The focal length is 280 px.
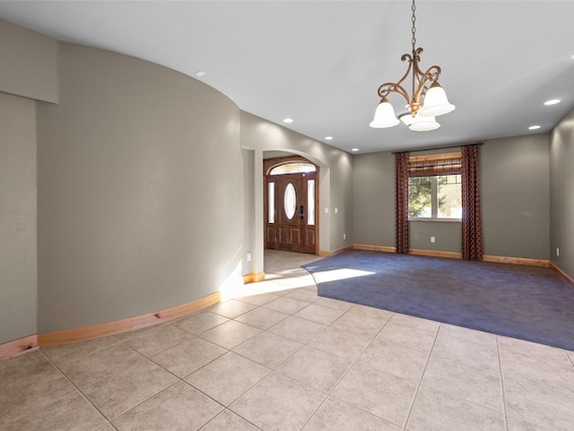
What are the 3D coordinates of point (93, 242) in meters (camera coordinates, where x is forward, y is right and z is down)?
(2.67, -1.87, 0.26)

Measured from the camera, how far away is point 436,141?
6407 mm

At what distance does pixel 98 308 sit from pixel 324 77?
349 cm

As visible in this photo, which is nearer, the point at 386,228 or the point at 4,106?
the point at 4,106

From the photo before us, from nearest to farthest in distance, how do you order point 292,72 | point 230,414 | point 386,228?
point 230,414 → point 292,72 → point 386,228

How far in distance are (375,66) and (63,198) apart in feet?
11.2

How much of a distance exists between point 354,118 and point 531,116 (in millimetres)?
2930

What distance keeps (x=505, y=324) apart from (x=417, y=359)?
1.45m

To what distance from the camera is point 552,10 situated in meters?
2.19

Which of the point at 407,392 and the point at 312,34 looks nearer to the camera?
the point at 407,392

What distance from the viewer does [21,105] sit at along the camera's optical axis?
2404 mm

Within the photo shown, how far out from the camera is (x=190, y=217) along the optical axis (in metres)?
3.34

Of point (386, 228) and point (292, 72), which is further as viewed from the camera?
point (386, 228)

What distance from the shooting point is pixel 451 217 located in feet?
22.5

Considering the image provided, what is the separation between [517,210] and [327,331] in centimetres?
572

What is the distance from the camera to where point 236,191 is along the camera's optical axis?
4210 millimetres

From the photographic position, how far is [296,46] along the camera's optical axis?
8.83 ft

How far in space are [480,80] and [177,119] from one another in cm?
366

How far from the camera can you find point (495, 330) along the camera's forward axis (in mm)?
2855

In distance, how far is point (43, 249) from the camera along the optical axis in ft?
8.23

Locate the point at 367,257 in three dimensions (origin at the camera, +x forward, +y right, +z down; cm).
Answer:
(673, 195, 102)

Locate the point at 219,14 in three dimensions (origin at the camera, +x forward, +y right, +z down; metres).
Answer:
(2.24, -0.55, -1.62)

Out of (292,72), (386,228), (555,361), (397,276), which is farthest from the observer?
(386,228)
